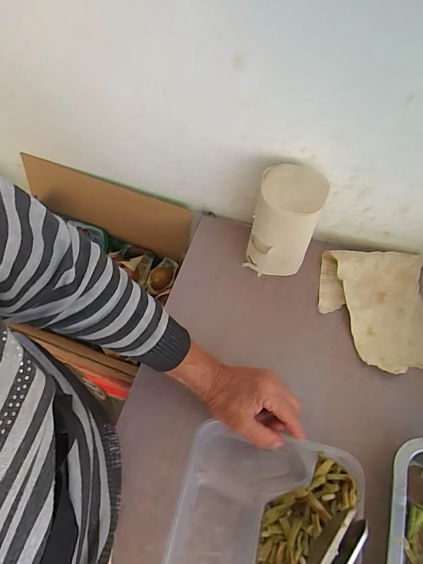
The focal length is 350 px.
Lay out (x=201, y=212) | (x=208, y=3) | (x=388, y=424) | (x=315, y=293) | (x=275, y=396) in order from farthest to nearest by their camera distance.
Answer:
(x=201, y=212) > (x=315, y=293) > (x=388, y=424) > (x=275, y=396) > (x=208, y=3)

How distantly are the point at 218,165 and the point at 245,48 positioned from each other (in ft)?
0.554

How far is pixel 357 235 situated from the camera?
498 mm

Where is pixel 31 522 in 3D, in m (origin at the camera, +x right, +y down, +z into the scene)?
(-0.115, 0.154, 0.221)

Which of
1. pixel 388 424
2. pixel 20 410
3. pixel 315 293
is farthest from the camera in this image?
pixel 315 293

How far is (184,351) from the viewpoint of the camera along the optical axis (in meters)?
0.373

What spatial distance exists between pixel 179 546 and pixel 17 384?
0.278 m

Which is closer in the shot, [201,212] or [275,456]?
[275,456]

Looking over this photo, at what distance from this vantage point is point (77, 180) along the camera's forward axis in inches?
23.43

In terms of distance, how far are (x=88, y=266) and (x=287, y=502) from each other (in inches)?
12.20

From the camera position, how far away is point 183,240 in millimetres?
612

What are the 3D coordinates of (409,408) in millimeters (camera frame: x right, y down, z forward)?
(239, 153, 417)

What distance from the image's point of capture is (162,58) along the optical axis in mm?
348

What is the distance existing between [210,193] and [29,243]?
0.332 m

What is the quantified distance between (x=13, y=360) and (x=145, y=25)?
300mm

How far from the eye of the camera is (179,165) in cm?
51.3

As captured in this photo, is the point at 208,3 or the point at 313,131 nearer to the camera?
the point at 208,3

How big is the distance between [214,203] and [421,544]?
0.489 m

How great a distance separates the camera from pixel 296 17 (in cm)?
28.6

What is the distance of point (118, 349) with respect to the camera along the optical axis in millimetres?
357

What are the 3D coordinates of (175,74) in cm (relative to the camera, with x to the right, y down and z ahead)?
(-3.8, -21.9, 36.5)

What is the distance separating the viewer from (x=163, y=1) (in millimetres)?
264
